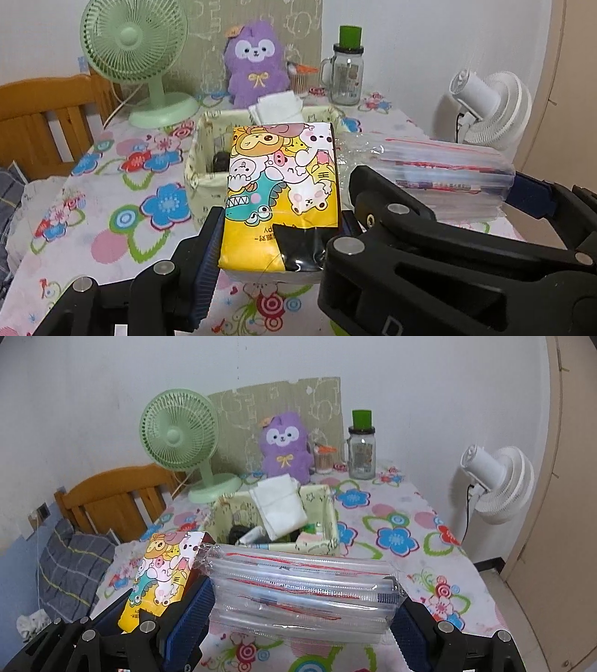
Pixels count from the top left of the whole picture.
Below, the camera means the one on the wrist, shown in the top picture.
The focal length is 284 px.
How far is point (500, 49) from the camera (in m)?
0.799
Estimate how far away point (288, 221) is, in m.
0.104
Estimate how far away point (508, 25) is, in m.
0.750
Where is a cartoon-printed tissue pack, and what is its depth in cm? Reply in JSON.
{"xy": [282, 183], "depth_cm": 11.5}
